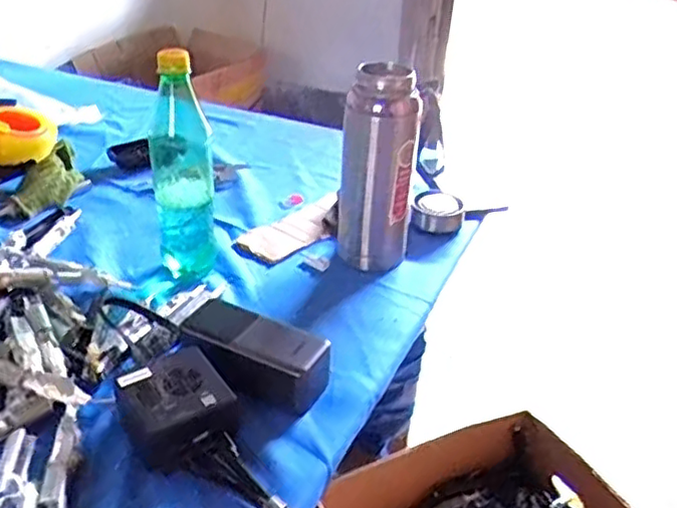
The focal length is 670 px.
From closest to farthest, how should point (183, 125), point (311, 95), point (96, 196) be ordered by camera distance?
point (183, 125), point (96, 196), point (311, 95)

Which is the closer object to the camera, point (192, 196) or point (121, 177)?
point (192, 196)

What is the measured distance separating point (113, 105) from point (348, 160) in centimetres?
62.4

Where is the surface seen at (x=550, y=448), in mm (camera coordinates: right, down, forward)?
(357, 326, 1124)

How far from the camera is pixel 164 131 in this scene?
2.149 ft

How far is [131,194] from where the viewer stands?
0.890 meters

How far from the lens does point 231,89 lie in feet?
6.388

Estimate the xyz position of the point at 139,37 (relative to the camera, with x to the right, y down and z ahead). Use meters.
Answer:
(-0.547, -0.594, 1.837)

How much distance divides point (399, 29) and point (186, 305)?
1592 mm

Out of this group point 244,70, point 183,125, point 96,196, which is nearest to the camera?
point 183,125

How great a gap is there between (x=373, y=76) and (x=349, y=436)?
34.6cm

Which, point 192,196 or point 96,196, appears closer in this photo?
point 192,196

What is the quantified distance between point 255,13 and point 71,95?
101.8cm

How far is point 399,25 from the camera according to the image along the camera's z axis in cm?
201.1

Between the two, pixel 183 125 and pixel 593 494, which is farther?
pixel 593 494

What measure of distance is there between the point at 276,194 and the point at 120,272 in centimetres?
26.2

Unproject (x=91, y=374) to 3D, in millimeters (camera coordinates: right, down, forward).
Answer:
(-210, 103, 570)

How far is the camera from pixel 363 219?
0.740m

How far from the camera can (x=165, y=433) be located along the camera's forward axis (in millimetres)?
499

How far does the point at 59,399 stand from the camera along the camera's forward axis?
532 millimetres

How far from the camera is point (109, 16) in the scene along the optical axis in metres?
1.713

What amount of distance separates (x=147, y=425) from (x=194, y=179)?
10.95 inches

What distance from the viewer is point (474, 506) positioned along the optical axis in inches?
43.11
